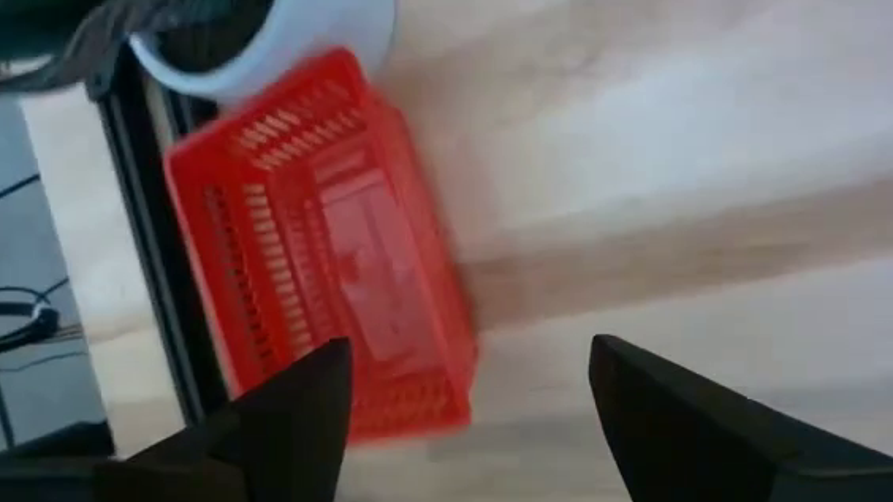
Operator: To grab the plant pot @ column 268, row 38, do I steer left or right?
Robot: To line up with the plant pot @ column 268, row 38, the gripper must shift left.
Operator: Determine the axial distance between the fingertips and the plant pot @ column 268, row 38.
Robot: The gripper's remaining advance to be level with the plant pot @ column 268, row 38 is 11.8 cm.
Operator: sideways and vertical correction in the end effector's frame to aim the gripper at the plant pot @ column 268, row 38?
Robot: In the end effector's frame, pointing the fingers straight at the plant pot @ column 268, row 38 calls for a shift of 7.0 cm left and 7.2 cm up.
